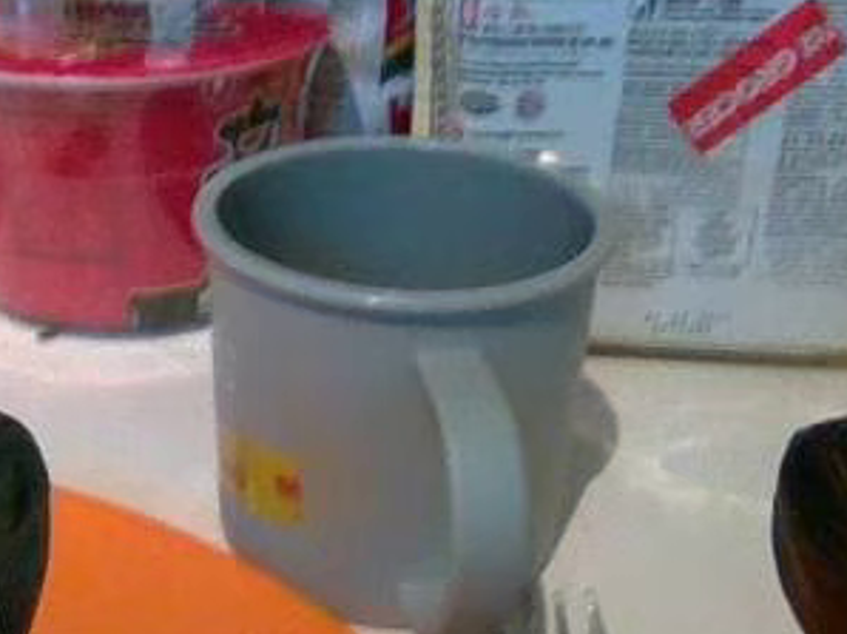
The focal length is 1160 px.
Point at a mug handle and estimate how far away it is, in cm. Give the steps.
Pixel: (481, 442)
Edge pixels: (464, 632), (481, 356)
Span in pixels = √((481 - 464)² + (632 - 356)²) = 277 px
Real span ≈ 4.7 cm
Depth = focal length · real span / span in pixels = 1160 · 4.7 / 277 = 19.7 cm
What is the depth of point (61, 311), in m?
0.336
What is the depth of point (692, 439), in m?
0.296
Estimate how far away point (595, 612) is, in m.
0.226
